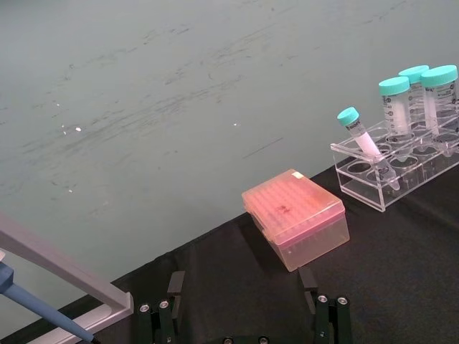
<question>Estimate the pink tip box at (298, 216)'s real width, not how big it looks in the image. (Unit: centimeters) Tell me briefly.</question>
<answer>The real-world width of the pink tip box at (298, 216) is close to 8.8 cm.</answer>
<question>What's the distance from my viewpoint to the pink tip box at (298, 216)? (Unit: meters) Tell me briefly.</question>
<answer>The depth of the pink tip box at (298, 216) is 0.302 m.</answer>
